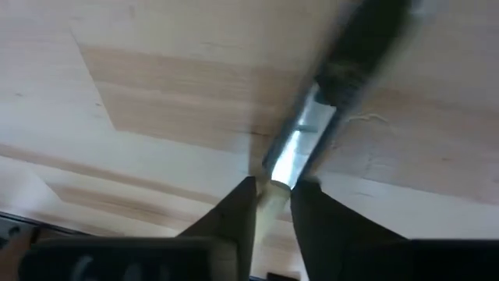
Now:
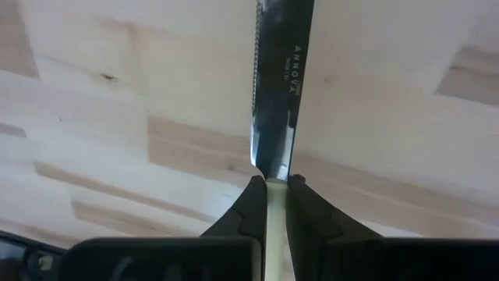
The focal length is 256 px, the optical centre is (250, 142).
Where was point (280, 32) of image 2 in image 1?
moved
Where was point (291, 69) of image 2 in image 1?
moved
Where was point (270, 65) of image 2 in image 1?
moved
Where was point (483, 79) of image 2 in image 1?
out of view
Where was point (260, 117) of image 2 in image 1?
moved
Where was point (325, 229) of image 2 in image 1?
on the gripper
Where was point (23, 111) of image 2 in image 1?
out of view
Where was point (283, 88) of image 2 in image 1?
moved
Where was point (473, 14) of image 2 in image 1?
out of view
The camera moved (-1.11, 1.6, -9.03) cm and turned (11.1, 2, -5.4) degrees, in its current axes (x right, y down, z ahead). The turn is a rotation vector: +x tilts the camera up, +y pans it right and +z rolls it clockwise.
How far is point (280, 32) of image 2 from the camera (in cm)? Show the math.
In image 1: it moved, so can't triangulate
Depth ≈ 8.1 cm
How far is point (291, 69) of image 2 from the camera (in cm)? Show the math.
In image 1: it moved, so can't triangulate
Depth ≈ 8.4 cm
